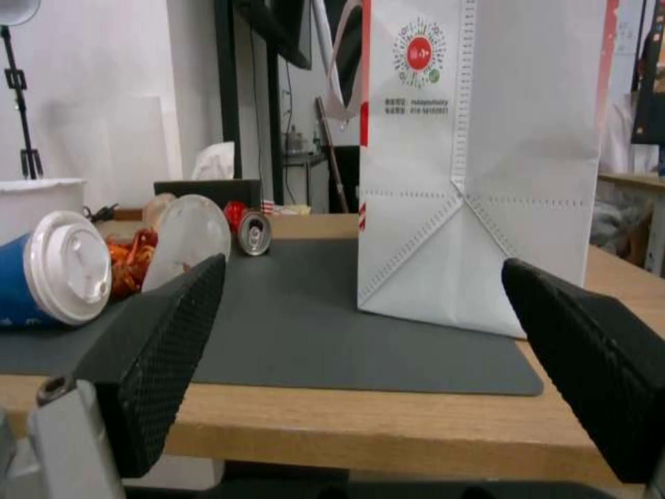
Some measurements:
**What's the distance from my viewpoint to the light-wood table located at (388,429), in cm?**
20.1 centimeters

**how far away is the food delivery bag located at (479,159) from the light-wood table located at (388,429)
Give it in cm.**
18.6 centimeters

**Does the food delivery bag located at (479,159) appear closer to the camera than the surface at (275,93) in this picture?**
yes

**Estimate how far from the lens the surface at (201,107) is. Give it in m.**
0.937 meters

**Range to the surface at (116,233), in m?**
0.737 meters

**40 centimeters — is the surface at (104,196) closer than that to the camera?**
no

